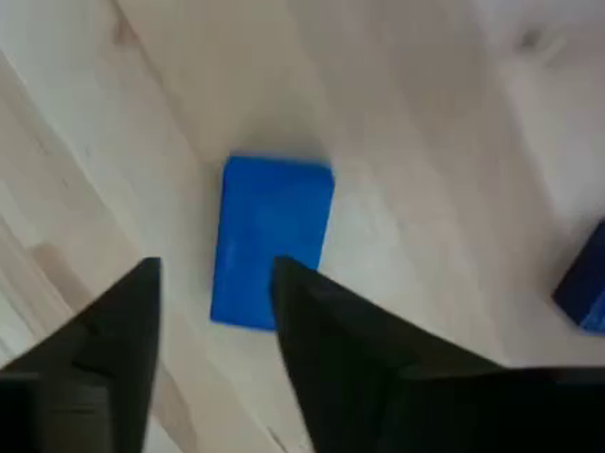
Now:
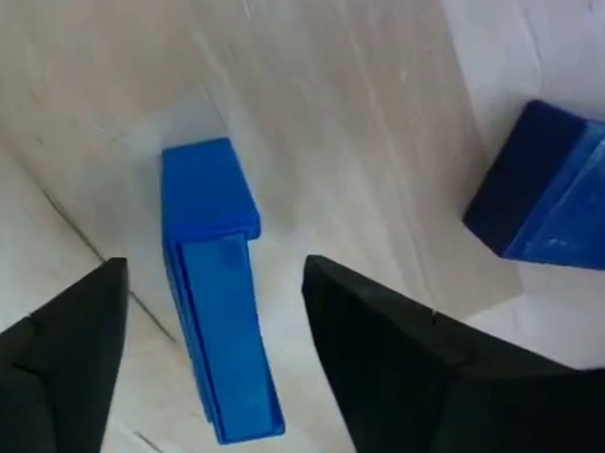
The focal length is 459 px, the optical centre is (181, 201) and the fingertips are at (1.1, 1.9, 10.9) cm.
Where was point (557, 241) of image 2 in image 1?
out of view
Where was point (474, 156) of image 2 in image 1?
[560, 250]
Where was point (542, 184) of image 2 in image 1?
out of view
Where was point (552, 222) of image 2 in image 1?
out of view
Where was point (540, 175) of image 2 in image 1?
out of view
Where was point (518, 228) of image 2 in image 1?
[592, 303]
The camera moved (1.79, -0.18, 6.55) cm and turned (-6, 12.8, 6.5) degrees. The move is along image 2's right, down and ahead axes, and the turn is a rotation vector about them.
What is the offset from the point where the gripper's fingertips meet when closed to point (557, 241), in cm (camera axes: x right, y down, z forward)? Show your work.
Match in image 1: out of view, so can't triangulate
Depth ≈ 10.8 cm
Right of the camera ≈ 9.0 cm
Down from the camera ≈ 0.9 cm
Offset = (right, down, depth) - fingertips = (9.0, 0.9, 10.8) - (1.1, 1.9, 10.9) = (7.9, -1.0, -0.1) cm
Would closing now pinch that exact spot? no
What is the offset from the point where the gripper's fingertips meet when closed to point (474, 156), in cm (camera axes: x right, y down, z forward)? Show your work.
Match in image 1: (560, 250)
Lens distortion: small
Without the rotation = (560, 250) rotated by (6, -12.8, -6.5) degrees = (412, 166)
Disparity in x = 412 - 474 = -62 px
Pixels from centre = 412 - 181 = 231 px
Depth = (focal length · move right - pixels from centre · move ahead) / disparity = (459 · 1.79 - 231 · 6.55) / (-62) = (821.61 - 1513.05) / (-62) = -691.44 / (-62) = 11.2 cm
Right of the camera = (x - centre x) · depth / focal length = (474 - 181) · 11.2 / 459 = 7.1 cm
Down from the camera = (y - centre y) · depth / focal length = (156 - 201) · 11.2 / 459 = -1.1 cm
Offset = (right, down, depth) - fingertips = (7.1, -1.1, 11.2) - (1.1, 1.9, 10.9) = (6.0, -3.0, 0.3) cm
Would closing now pinch that exact spot? no
